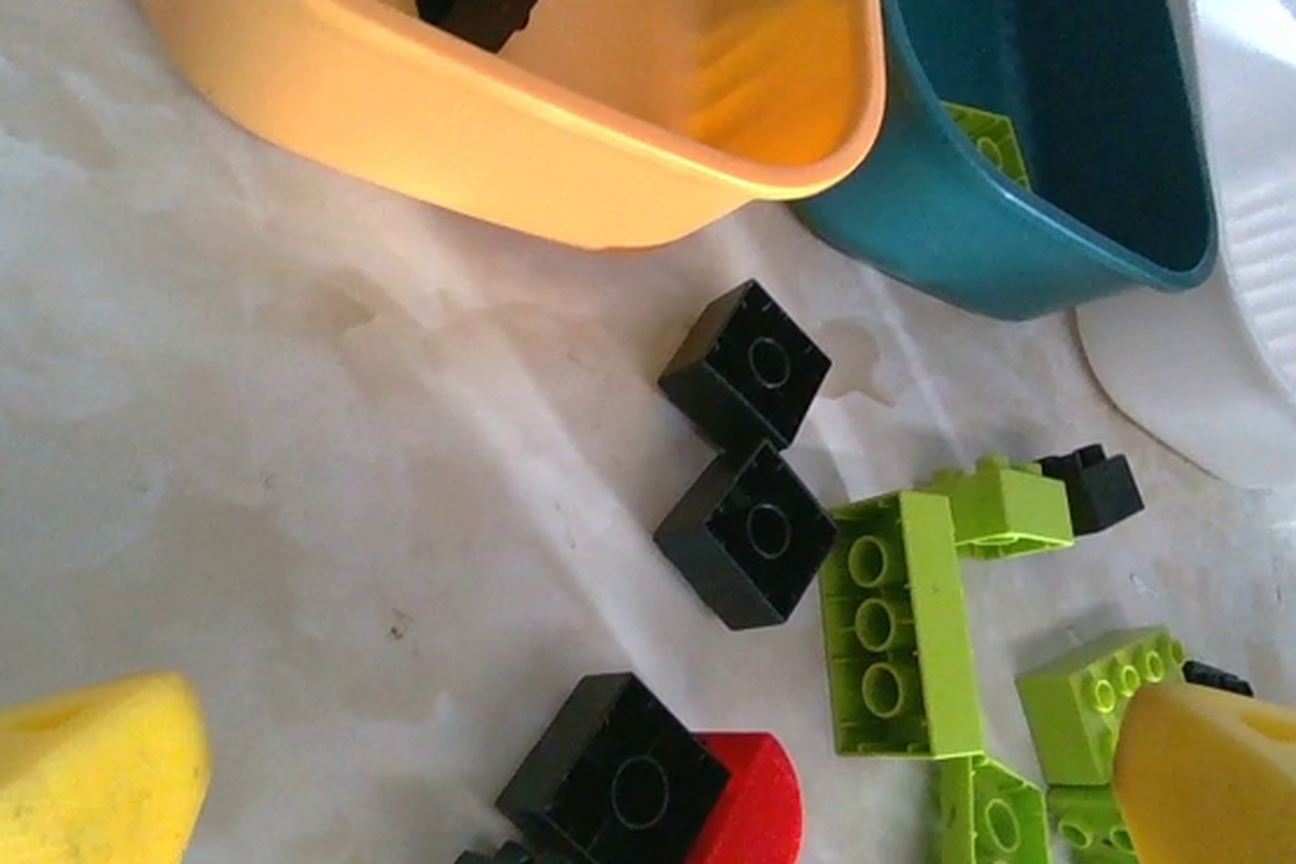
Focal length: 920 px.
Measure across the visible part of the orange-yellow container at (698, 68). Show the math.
Real size ≈ 15.5 cm
Edges: (162, 36), (879, 36)
Apparent size = 879 - 162 = 717 px
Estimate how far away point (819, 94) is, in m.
0.224
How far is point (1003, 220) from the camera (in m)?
0.249
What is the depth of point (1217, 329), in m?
0.308
